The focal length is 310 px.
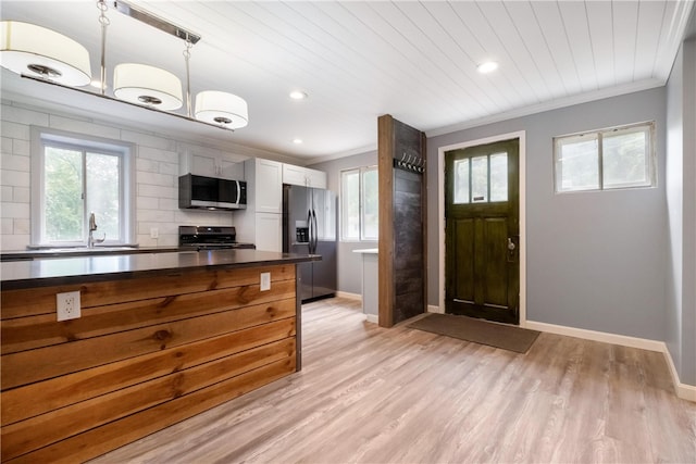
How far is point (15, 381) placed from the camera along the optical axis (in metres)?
1.35

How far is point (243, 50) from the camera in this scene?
92.9 inches

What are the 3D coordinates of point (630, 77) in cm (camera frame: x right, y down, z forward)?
(260, -142, 283)

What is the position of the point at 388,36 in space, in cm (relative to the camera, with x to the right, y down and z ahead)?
(29, -140, 220)

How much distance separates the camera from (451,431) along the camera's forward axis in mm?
1756

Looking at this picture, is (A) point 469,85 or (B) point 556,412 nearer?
(B) point 556,412

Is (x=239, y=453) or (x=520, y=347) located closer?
(x=239, y=453)

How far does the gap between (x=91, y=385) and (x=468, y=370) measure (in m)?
2.51

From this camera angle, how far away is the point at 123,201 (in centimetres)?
391

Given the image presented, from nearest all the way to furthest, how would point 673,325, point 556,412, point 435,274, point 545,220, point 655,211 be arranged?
point 556,412 → point 673,325 → point 655,211 → point 545,220 → point 435,274

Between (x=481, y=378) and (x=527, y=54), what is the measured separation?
2.58 m

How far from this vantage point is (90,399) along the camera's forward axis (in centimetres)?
156

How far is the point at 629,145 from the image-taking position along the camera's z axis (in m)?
3.04

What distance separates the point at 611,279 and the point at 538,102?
2.01m

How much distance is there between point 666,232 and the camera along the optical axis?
9.05ft

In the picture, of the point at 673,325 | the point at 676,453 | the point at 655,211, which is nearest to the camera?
the point at 676,453

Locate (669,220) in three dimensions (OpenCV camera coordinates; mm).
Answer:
(2733, -102, 2619)

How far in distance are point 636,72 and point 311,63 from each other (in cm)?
287

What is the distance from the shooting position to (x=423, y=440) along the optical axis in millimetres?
1680

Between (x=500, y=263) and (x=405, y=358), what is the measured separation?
1.82 meters

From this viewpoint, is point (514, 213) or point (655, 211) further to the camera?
point (514, 213)

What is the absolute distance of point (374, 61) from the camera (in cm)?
252

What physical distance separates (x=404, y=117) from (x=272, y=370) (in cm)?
314
